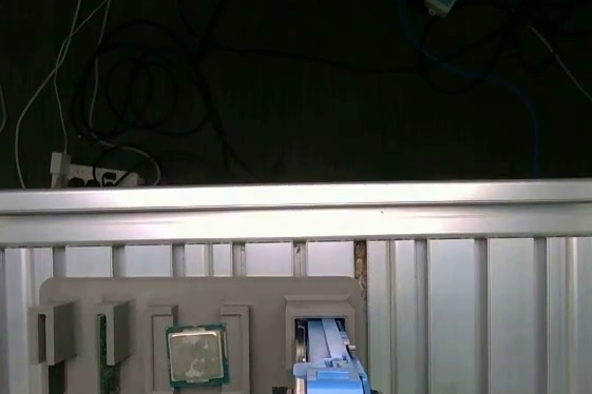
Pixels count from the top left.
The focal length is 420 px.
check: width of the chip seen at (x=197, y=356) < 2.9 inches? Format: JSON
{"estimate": true}
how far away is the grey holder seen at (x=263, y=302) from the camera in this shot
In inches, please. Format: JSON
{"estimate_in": 10.5}
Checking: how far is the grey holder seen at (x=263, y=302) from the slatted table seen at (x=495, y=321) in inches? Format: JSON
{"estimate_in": 6.1}
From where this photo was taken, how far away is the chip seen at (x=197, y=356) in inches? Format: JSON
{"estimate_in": 10.1}
